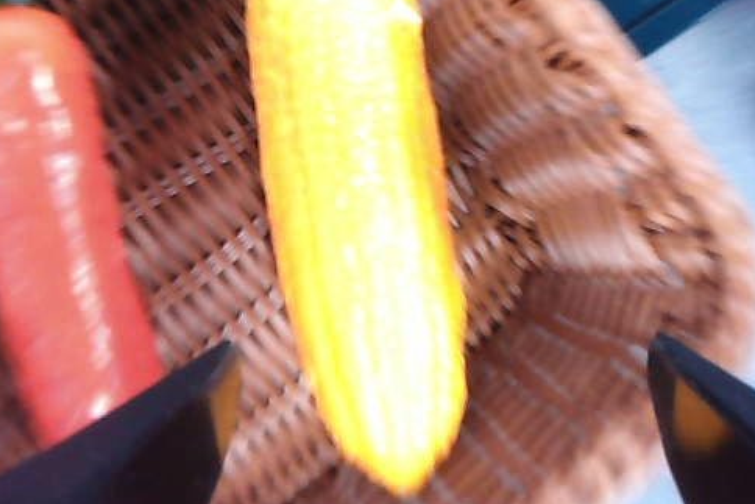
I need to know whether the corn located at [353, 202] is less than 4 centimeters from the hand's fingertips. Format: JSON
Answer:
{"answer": false}
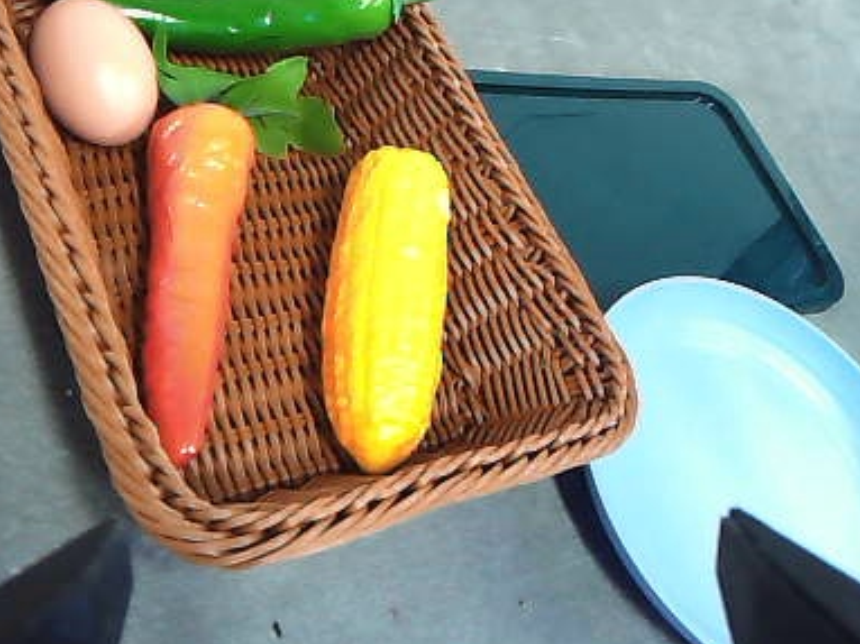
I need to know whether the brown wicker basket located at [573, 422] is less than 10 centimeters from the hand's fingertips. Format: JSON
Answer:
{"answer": false}
